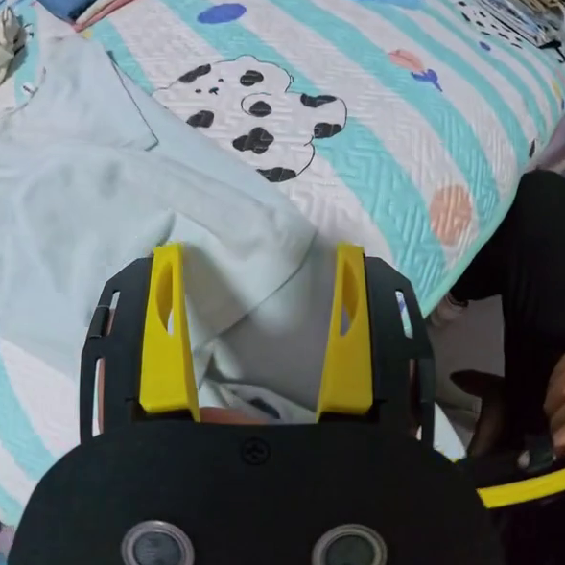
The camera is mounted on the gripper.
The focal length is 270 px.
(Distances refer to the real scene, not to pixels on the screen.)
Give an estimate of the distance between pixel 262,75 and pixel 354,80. 11.9 centimetres.
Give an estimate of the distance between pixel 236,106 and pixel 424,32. 41.5 centimetres.
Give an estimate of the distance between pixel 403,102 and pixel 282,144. 17.9 centimetres.
